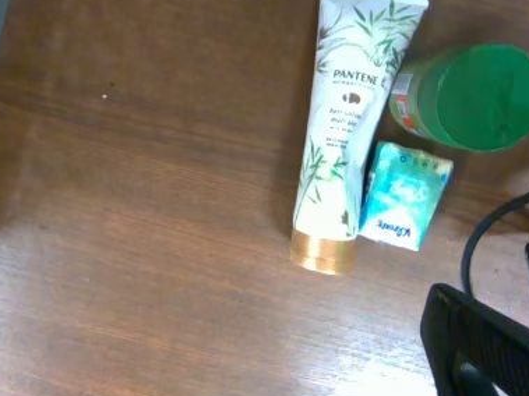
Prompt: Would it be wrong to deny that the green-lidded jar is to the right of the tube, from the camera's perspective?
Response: Yes

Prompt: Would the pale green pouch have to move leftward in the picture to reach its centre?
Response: Yes

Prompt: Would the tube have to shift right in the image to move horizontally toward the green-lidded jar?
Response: Yes

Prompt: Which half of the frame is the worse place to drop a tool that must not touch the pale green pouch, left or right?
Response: Right

